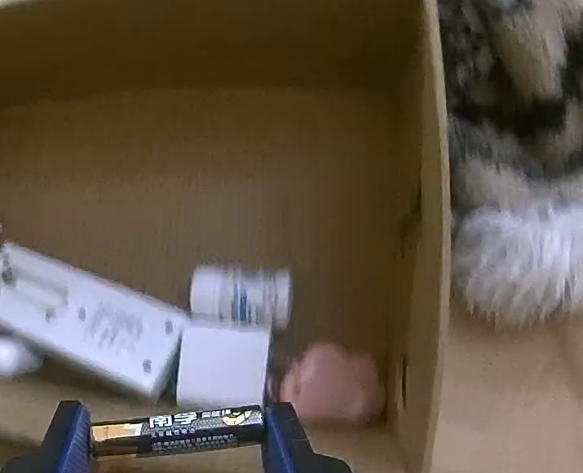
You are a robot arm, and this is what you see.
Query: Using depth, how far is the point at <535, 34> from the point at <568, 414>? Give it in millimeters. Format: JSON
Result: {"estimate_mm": 199}
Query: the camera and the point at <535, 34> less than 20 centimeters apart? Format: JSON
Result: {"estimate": false}
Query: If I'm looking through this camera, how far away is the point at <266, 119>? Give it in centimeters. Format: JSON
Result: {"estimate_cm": 27.1}
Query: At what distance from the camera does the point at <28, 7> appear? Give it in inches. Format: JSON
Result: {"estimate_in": 7.3}
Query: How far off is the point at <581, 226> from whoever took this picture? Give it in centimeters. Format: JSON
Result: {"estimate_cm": 22.2}
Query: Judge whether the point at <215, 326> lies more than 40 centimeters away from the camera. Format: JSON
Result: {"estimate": false}
